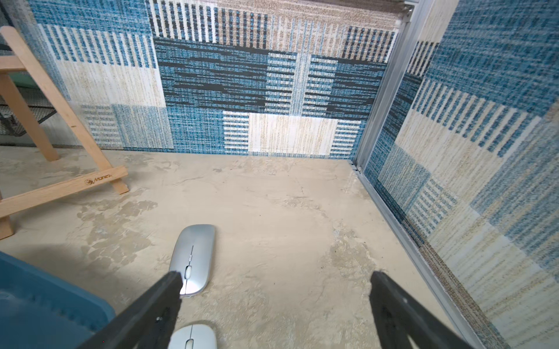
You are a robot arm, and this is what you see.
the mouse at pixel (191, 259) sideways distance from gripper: left 12.7 centimeters
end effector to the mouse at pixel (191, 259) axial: 14.1 centimeters
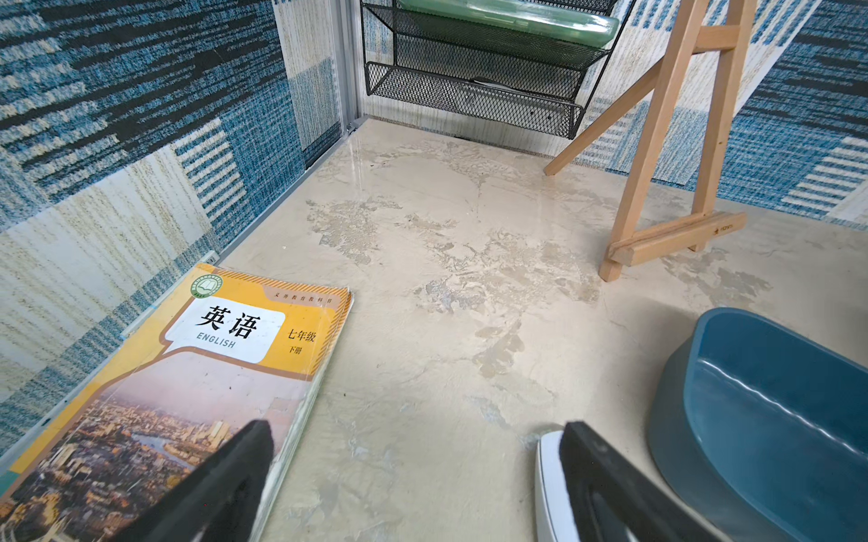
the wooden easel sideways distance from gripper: right 22.1 centimeters
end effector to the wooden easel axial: 22.3 centimeters
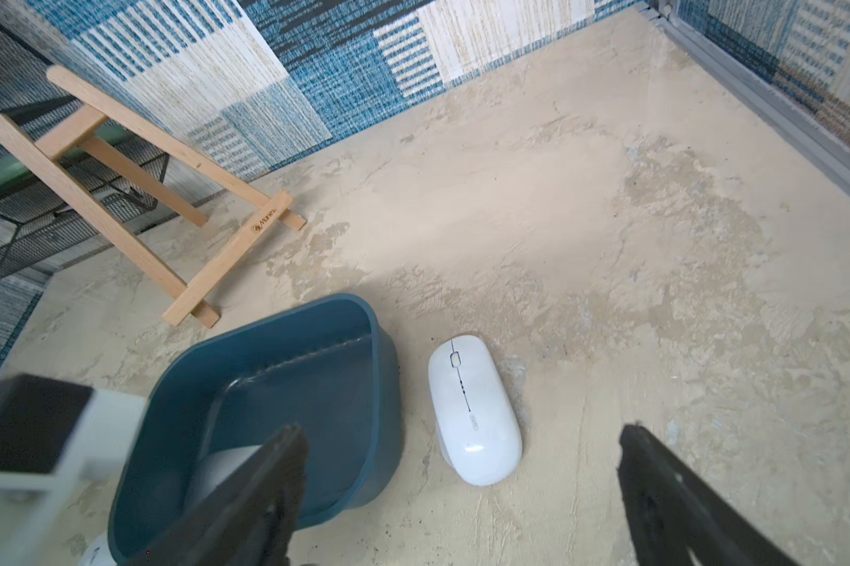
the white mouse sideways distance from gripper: right 0.9 centimeters
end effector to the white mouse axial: 12.2 centimeters
